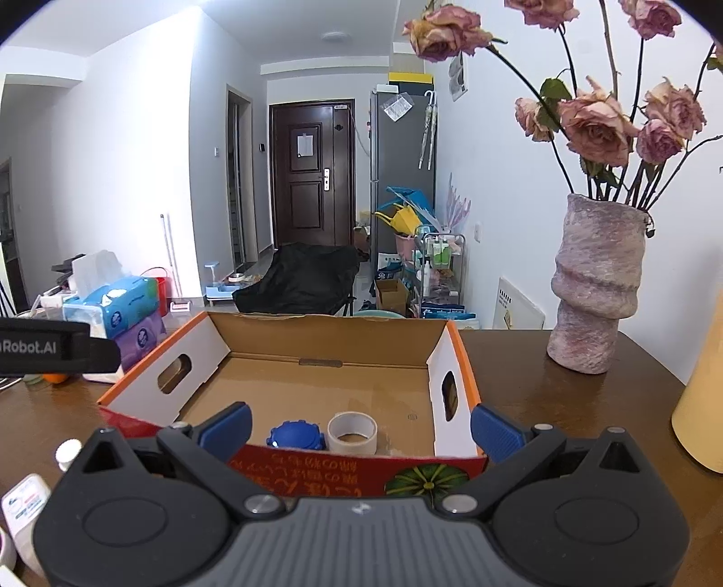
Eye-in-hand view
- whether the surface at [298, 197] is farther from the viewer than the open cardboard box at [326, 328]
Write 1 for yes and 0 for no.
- 1
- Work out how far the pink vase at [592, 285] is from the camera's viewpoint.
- Estimated at 356 mm.
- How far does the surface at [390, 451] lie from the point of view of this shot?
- That's 303 mm.
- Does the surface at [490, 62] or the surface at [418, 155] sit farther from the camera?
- The surface at [418, 155] lies farther out.
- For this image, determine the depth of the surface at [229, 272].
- Depth: 3256 mm.
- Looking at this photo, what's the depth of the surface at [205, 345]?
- Somewhere near 409 mm.
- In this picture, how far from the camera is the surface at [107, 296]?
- The depth is 362 mm.
